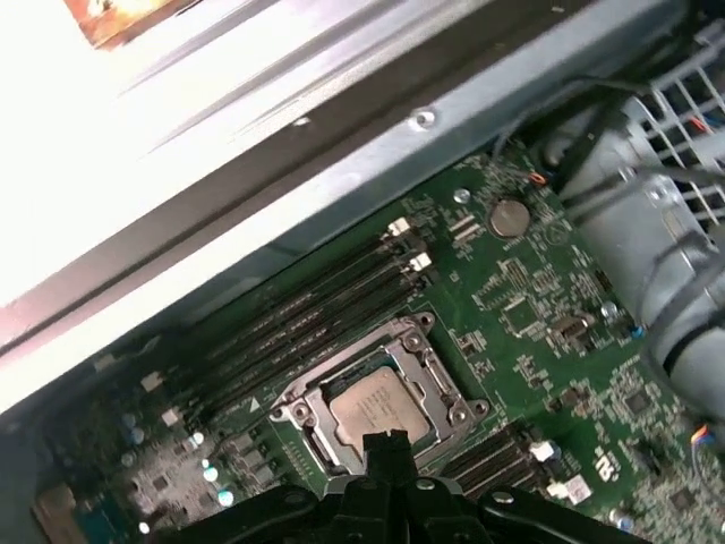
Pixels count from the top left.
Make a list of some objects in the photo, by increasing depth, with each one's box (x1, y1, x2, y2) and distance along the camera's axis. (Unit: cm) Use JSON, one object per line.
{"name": "black cable", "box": [646, 254, 725, 351], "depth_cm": 18.6}
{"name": "metal CPU socket bracket", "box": [270, 312, 488, 474], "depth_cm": 23.7}
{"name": "black RAM slot", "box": [189, 265, 403, 397], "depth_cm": 24.0}
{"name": "black cable", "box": [491, 75, 651, 162], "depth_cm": 24.1}
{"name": "green motherboard", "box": [39, 145, 723, 544], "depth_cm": 24.3}
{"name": "black cable", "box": [662, 308, 725, 376], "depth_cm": 24.9}
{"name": "black cable", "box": [633, 230, 714, 323], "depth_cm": 25.3}
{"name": "black cable", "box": [562, 165, 725, 226], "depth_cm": 25.8}

